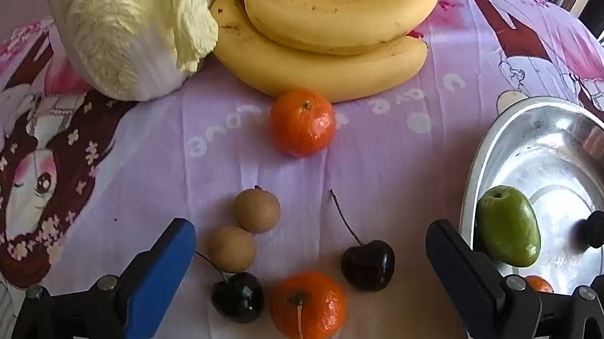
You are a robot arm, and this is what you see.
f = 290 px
would the tangerine @ (x=301, y=123) be more than 6.6 centimeters across
Format: JSON
=> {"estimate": false}
Tell me the distance between the camera and the dark cherry @ (x=237, y=297). Give it in centimetres. Format: JSON
=> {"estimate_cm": 12.5}
What's the z-distance of the tangerine @ (x=301, y=123) from the camera (centimetres)? Format: JSON
=> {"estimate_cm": 16.2}
Roughly how far is the tangerine @ (x=301, y=123) from the dark cherry @ (x=237, y=297) in the actual scene (centimetres)? Format: JSON
=> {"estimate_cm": 9.8}
